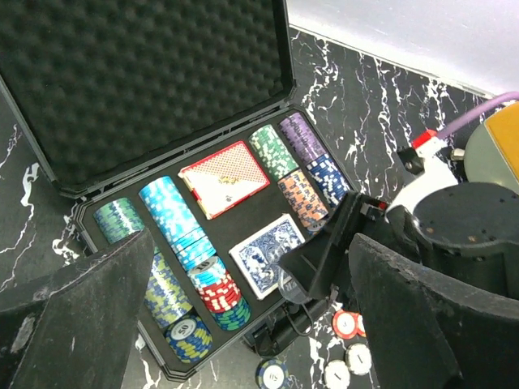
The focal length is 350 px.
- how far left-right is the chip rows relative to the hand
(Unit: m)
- 0.065 m right
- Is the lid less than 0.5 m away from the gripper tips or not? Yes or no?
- yes
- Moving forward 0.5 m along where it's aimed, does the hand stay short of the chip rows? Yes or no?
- no
